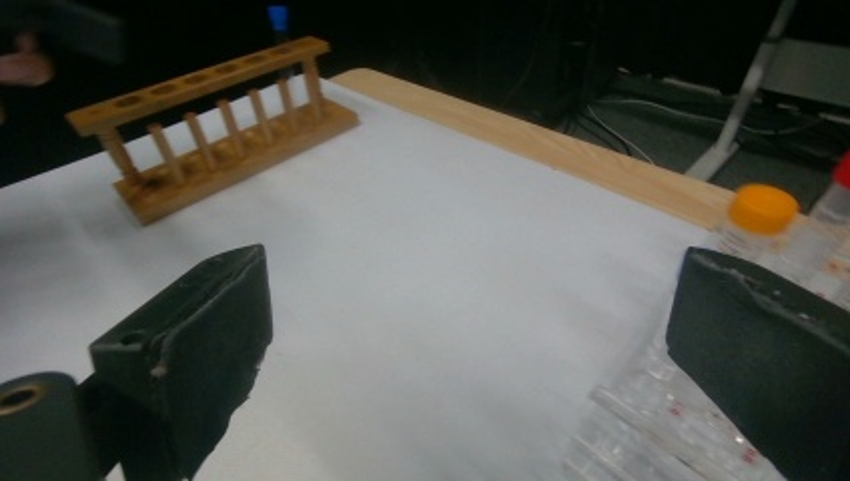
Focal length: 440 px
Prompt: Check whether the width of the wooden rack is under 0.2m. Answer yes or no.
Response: yes

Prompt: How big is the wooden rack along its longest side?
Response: 0.207m

